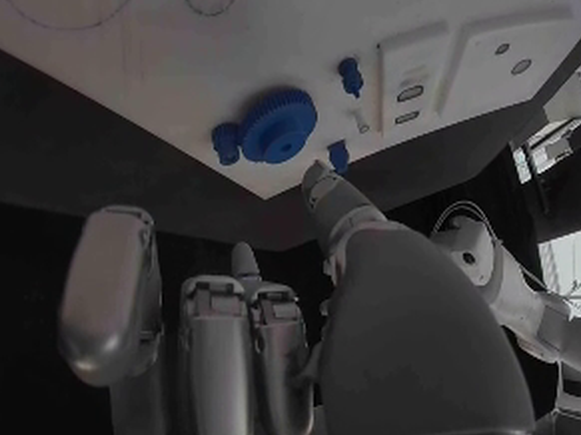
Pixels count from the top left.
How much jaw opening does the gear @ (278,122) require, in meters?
The gear @ (278,122) is roughly 0.060 m across.

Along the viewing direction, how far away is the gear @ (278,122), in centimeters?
The distance between the lens and the gear @ (278,122) is 18.3 cm.

